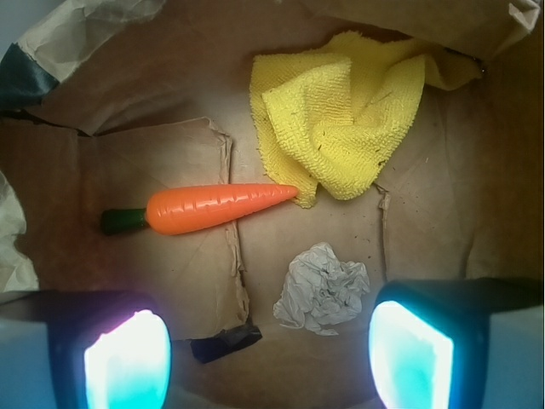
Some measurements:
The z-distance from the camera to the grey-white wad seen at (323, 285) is 6 inches.
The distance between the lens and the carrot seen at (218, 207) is 6 inches.
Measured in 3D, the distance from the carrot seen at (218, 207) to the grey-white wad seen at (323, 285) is 3 inches.
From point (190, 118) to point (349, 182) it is 4 inches.
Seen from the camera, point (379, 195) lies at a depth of 7 inches.
